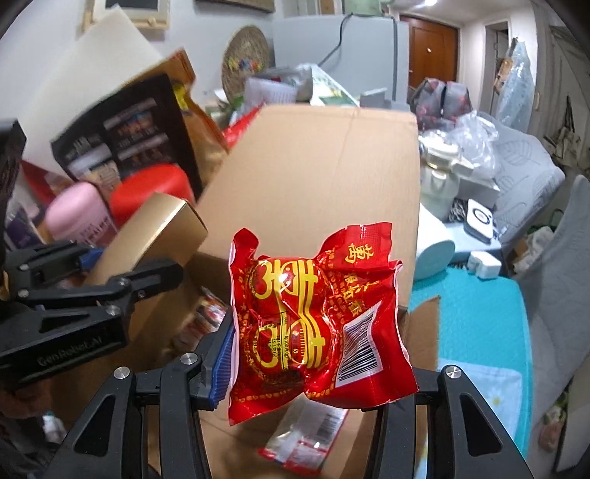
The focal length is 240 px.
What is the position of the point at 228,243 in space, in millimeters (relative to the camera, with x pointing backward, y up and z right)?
(-218, -4, -63)

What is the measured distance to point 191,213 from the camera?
143 mm

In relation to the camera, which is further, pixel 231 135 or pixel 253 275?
pixel 231 135

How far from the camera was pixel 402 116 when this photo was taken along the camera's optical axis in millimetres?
260

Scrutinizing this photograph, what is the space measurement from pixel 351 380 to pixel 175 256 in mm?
126

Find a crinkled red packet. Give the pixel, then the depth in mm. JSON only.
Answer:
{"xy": [315, 314], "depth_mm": 97}

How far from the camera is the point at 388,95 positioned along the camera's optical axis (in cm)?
70.9

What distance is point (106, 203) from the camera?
0.27 meters

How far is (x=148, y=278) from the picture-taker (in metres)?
0.12

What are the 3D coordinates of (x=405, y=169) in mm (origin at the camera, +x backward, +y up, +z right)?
(-219, 73, 114)

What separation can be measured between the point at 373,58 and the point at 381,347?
915 millimetres

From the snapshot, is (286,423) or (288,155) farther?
(288,155)

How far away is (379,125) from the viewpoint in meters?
0.26

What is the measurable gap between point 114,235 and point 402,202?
0.39 m

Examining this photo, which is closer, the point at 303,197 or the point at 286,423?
the point at 286,423

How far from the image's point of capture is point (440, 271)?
289mm

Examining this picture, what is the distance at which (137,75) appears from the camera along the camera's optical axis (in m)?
0.20

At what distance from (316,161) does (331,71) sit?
28.16 inches
